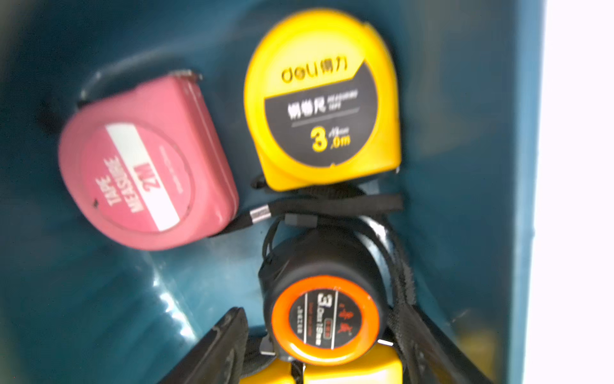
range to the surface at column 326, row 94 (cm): 7.0
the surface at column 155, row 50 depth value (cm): 8.7
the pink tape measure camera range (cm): 7.6
